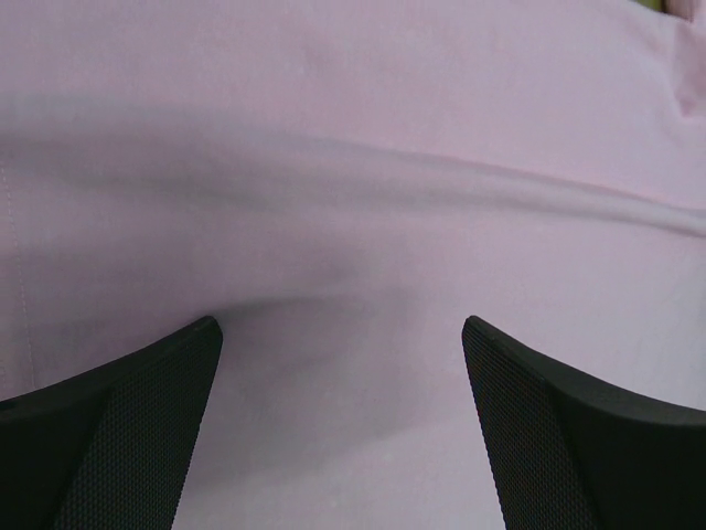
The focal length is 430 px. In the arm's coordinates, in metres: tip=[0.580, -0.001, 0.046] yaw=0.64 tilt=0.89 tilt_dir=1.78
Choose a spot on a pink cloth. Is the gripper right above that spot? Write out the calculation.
Pink cloth: at (342, 177)
Going straight down, the gripper lands at: (315, 314)
Gap right in the picture ≈ 0.011 m
Gap up in the picture ≈ 0.053 m
Picture right, in the arm's axes = (cos(yaw), sin(yaw)) = (cos(0.64), sin(0.64)) = (0.802, 0.597)
Picture up, in the arm's axes = (-sin(yaw), cos(yaw)) = (-0.597, 0.802)
Move = gap right * picture right + gap up * picture up = 0.011 * (0.802, 0.597) + 0.053 * (-0.597, 0.802) = (-0.023, 0.049) m
New position = tip + move = (0.580, -0.001) + (-0.023, 0.049) = (0.557, 0.048) m
Length of the move = sqrt((-0.023)^2 + 0.049^2) = 0.054 m
Lined up (within 0.02 m)? 0.054 >= 0.02, so no
